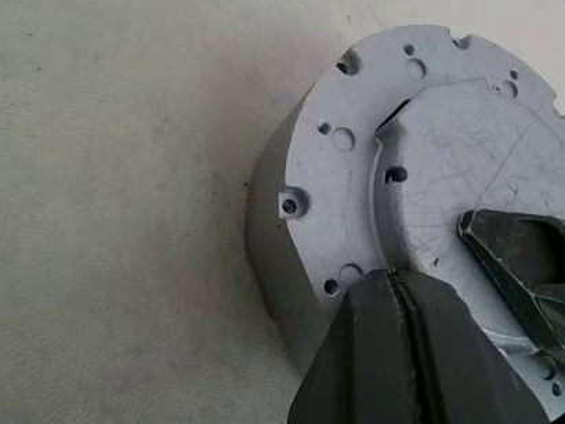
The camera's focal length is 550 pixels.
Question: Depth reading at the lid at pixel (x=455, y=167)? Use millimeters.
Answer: 111

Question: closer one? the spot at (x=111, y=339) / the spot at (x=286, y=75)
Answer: spot at (x=111, y=339)

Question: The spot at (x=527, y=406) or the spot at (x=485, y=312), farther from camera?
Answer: spot at (x=485, y=312)

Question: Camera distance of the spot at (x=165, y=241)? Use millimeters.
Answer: 102

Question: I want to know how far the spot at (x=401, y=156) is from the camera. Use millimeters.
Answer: 106

